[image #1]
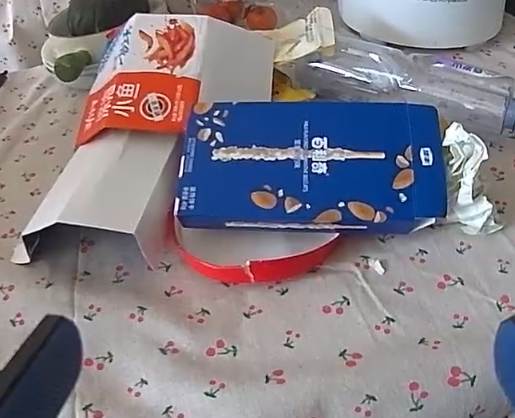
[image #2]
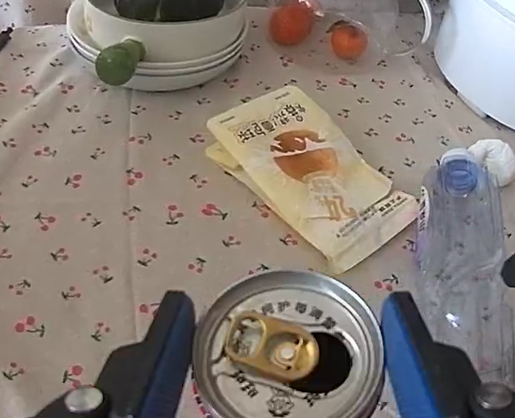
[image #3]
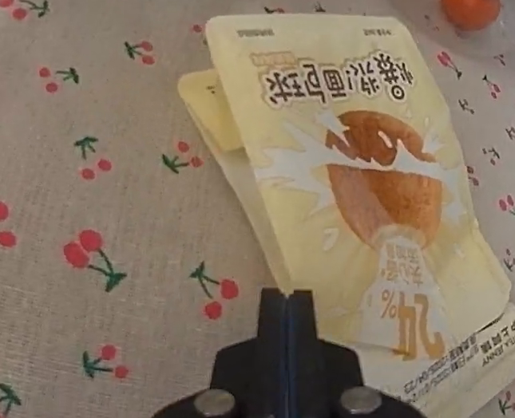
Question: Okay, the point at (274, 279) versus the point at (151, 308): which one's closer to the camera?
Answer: point at (151, 308)

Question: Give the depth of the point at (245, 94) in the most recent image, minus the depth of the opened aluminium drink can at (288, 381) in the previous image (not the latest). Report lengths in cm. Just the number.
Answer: 3.9

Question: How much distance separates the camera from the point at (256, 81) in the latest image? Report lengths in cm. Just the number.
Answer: 14.3

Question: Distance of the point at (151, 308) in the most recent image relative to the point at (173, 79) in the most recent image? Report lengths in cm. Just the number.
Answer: 7.8

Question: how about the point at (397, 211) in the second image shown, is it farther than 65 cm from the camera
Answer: no

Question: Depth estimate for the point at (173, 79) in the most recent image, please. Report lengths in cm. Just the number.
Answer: 16.0

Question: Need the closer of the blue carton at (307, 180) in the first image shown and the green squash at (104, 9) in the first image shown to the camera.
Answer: blue carton

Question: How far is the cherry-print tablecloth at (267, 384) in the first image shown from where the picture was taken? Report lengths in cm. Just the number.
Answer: 25.9

